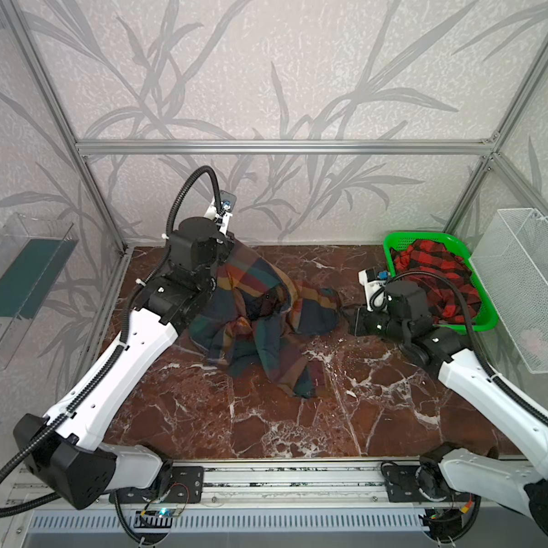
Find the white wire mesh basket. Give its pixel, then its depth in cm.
(544, 313), 80.7 cm
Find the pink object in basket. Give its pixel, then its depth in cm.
(532, 340), 75.6 cm
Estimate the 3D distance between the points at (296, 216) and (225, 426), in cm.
72.4
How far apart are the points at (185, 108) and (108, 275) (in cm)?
64.9
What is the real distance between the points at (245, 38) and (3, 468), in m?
0.90
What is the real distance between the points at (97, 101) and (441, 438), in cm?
122.9
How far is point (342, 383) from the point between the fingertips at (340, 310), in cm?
23.7
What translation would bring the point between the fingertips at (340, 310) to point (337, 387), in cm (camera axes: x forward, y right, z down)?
10.2, 1.3, 21.8
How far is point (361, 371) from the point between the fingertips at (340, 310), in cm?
24.6
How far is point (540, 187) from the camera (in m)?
0.84
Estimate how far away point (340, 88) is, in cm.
87.5
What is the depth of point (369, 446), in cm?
81.6
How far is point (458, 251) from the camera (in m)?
1.12
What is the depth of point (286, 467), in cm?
79.5
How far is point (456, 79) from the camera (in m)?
0.86
